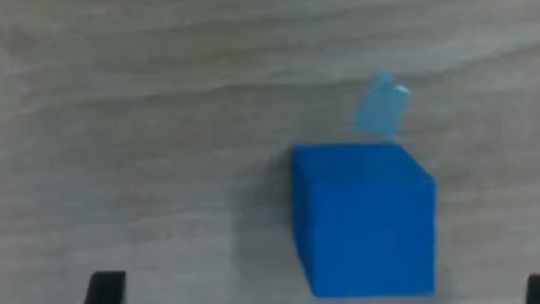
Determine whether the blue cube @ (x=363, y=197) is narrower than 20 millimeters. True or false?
false
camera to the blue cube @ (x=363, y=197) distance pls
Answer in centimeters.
14.1 centimeters
